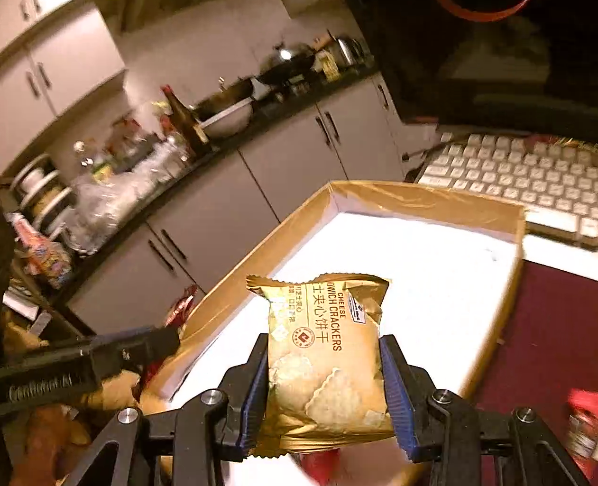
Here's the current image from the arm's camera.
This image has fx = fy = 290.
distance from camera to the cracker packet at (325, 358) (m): 0.103
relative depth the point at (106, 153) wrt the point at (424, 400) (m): 0.959
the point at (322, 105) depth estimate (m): 1.098
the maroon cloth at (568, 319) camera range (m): 0.140
